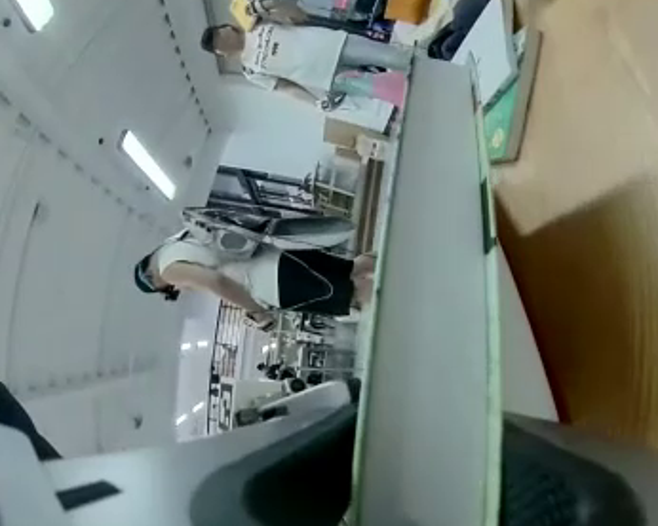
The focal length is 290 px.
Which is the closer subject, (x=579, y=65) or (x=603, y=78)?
(x=603, y=78)

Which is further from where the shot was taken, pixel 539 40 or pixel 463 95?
pixel 539 40

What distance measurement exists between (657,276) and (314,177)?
547.3 centimetres

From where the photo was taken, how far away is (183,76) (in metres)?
3.500

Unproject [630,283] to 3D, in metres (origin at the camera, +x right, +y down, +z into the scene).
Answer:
(0.158, 0.010, 0.099)

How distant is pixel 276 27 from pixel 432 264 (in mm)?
2130

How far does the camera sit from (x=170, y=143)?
367.1cm

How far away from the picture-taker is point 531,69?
0.203 metres

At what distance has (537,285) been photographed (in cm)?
18.0

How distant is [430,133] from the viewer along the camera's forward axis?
113mm

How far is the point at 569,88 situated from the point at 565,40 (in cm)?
5.6

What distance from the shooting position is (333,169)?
5.126 m

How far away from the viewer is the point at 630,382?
87 millimetres

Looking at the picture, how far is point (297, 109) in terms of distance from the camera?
4176 mm

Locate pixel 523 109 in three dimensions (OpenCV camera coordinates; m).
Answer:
(0.175, -0.154, 0.214)

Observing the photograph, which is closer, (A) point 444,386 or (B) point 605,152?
(A) point 444,386

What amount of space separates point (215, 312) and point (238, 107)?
10.422 feet

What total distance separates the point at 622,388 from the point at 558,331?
62 millimetres

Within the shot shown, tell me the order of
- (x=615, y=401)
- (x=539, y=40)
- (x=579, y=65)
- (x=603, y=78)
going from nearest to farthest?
1. (x=615, y=401)
2. (x=603, y=78)
3. (x=579, y=65)
4. (x=539, y=40)

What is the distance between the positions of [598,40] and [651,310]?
20.6 cm

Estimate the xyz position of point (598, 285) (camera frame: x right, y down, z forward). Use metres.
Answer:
(0.157, 0.012, 0.122)

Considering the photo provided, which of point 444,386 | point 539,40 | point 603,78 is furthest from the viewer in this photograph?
point 539,40

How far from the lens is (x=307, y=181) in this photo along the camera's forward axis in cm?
546.2
